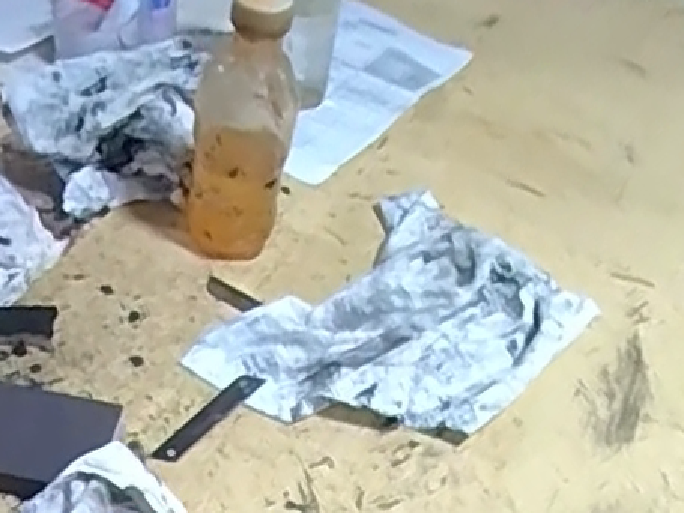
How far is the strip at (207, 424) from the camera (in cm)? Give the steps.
Edges: (159, 460), (254, 376)
Physical size ≈ 8.8 cm
Size in pixels = √((254 − 159)² + (460 − 376)²) = 127 px
Focal length ≈ 900 px
Depth = focal length × physical size / size in pixels = 900 × 8.8 / 127 = 62.4 cm
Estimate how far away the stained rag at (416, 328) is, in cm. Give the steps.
Edges: (184, 364), (596, 307)
Physical size ≈ 30.9 cm
Size in pixels = √((596 − 184)² + (364 − 307)²) = 416 px
Depth = focal length × physical size / size in pixels = 900 × 30.9 / 416 = 66.9 cm
